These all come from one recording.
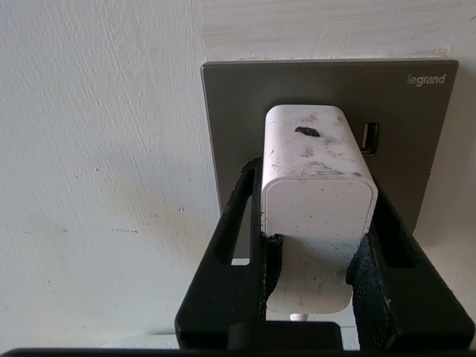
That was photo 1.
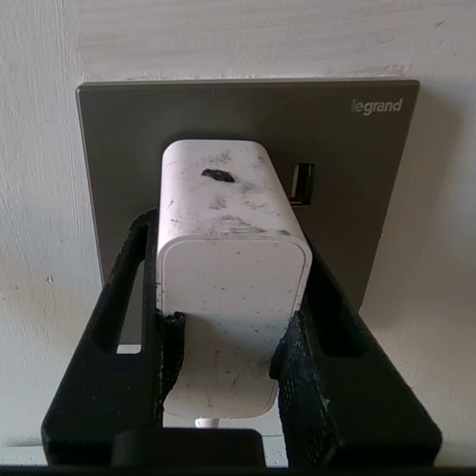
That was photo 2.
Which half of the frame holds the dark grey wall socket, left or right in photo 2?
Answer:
right
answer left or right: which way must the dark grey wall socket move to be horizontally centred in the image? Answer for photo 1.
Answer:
left
